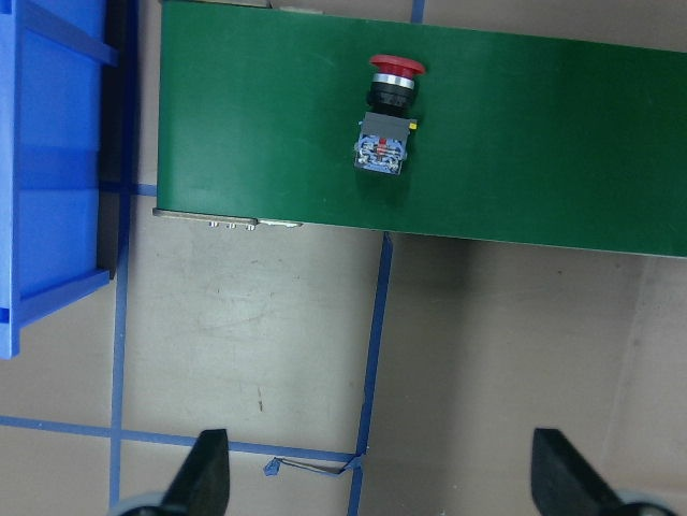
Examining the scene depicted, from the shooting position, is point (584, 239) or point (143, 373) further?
point (143, 373)

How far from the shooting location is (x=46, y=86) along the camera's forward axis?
0.343m

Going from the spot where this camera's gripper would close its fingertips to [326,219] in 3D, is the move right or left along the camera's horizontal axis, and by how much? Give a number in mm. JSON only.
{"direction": "left", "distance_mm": 27}

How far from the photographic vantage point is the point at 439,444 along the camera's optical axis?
0.487 m

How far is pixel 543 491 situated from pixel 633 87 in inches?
13.27

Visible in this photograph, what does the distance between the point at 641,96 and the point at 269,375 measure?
0.387 meters

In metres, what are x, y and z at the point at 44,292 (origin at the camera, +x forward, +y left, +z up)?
(0.362, 0.220, -0.024)

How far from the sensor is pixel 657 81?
365mm

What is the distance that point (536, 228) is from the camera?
0.380 metres

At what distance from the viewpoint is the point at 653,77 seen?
1.196ft

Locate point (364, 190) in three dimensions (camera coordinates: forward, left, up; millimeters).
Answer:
(376, -14, 52)

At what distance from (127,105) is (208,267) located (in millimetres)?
156

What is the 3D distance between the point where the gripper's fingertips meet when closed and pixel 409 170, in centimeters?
25.0

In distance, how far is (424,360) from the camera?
473mm

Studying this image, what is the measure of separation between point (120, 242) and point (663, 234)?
0.455 m

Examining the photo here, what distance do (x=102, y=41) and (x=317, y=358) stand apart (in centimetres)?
33.3

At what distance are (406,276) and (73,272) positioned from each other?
0.935ft

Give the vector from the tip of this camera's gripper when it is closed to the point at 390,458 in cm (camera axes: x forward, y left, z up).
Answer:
(32.9, -3.1, -13.7)

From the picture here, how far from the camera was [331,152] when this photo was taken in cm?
37.2

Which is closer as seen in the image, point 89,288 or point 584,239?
point 584,239

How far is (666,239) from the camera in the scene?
1.254 feet

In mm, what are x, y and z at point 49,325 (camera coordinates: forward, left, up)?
(467, 278, -61)

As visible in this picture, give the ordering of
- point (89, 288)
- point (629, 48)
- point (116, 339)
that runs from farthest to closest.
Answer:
point (116, 339)
point (89, 288)
point (629, 48)

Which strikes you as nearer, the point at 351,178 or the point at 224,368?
the point at 351,178

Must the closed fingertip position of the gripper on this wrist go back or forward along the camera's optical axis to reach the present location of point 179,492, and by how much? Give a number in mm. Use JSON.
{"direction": "back", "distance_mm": 49}

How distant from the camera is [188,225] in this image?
0.451 meters

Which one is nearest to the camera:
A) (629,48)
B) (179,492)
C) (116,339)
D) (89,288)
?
(179,492)
